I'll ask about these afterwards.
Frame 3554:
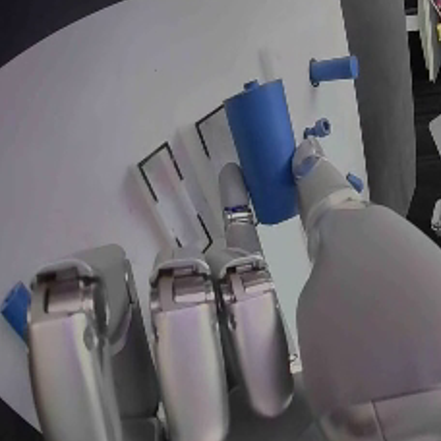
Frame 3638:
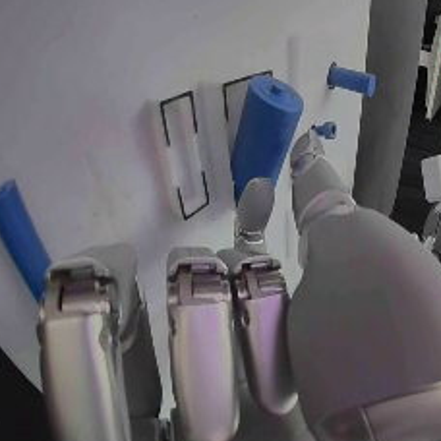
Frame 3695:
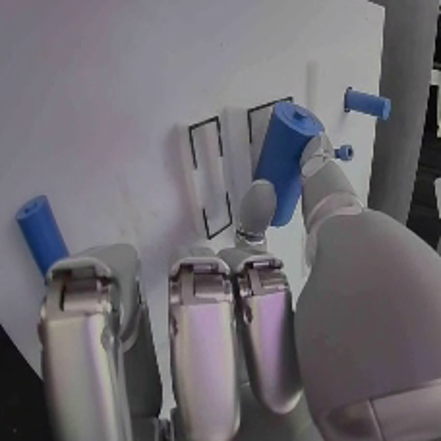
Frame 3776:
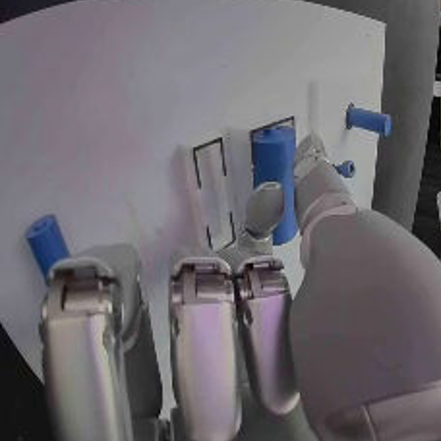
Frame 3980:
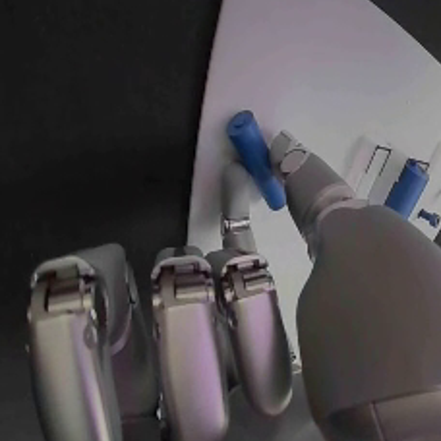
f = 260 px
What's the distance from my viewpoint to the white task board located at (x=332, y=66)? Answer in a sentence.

That's 4.8 inches.

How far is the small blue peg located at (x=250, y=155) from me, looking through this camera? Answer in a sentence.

I'd say 4.9 inches.

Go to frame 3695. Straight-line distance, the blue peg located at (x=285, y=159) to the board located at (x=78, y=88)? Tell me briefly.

Just about 4.4 inches.

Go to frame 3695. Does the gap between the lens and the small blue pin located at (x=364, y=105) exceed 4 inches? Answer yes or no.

Yes

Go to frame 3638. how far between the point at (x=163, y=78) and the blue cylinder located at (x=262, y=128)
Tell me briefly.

About 2.3 inches.

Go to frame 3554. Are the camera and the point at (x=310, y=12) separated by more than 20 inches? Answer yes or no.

No

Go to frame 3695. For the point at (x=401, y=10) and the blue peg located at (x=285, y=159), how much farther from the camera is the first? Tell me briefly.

Around 4.6 inches deeper.

